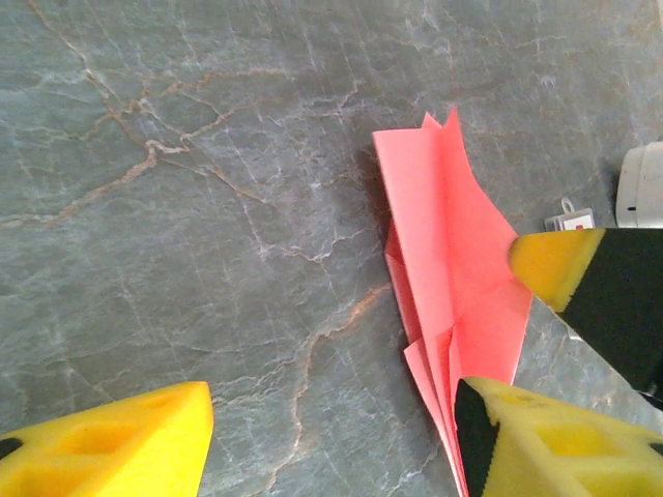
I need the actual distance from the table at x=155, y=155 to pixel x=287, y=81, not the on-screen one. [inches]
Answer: About 2.7 inches apart.
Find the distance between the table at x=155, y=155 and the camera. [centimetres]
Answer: It's 14.0 centimetres away.
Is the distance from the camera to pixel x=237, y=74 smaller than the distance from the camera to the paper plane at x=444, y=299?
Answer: Yes
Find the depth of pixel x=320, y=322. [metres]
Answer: 0.171 metres.
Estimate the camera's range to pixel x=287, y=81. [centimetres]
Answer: It's roughly 17.7 centimetres from the lens.
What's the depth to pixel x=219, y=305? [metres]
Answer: Somewhere near 0.147 metres.
